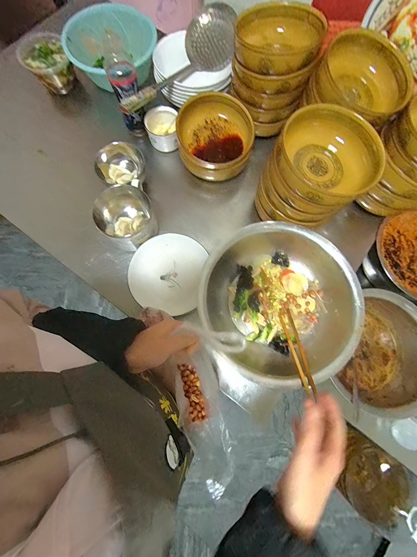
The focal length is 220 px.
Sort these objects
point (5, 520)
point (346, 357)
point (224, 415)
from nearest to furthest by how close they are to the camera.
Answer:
point (5, 520)
point (346, 357)
point (224, 415)

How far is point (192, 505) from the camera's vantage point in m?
1.09

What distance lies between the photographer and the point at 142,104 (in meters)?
0.55

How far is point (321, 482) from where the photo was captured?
25.7 cm

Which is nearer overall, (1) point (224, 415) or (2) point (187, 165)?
(2) point (187, 165)

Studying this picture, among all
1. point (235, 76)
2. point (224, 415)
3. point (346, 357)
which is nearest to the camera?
point (346, 357)

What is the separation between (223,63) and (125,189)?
46.7cm

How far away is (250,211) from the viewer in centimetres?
64.1

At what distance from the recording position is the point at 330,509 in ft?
3.78

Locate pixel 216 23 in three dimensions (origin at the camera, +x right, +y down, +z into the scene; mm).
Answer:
(23, -712, 616)

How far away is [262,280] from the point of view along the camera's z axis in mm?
552

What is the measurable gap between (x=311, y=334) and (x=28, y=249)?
166.8 cm

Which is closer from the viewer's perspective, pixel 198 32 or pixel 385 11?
pixel 385 11

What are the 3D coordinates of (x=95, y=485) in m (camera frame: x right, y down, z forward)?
(-0.092, 0.169, 0.180)

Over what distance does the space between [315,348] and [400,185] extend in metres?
0.42

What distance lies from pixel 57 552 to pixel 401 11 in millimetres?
886

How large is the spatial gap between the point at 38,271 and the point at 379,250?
5.671 ft

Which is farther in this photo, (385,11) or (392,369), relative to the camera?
(392,369)

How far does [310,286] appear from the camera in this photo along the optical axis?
54.6cm

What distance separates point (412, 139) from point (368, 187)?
17.7 cm

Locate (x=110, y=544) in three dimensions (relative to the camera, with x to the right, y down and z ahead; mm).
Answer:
(-74, 201, 167)

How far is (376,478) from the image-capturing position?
981 mm

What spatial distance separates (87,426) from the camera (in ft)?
0.65
